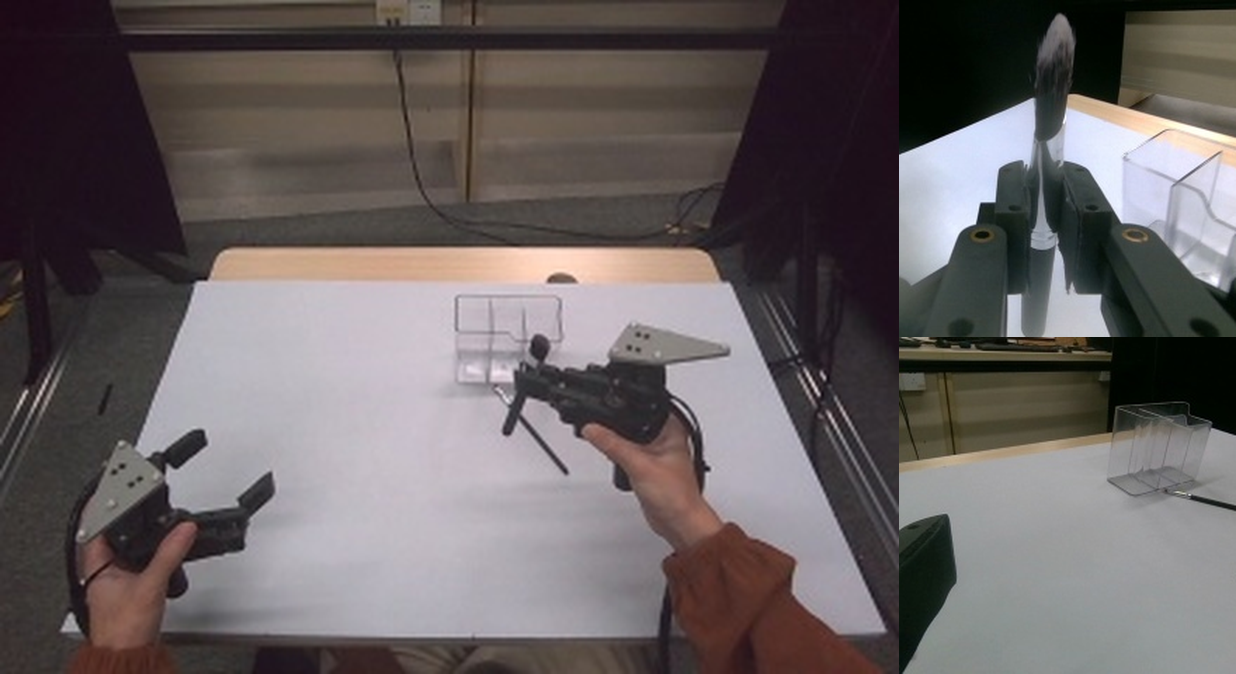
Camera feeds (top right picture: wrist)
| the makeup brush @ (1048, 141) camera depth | 7.8 centimeters |
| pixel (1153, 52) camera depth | 155.5 centimeters |
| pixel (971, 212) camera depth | 34.5 centimeters |
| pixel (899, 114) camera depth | 76.3 centimeters |
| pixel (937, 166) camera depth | 43.7 centimeters |
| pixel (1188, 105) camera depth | 189.2 centimeters |
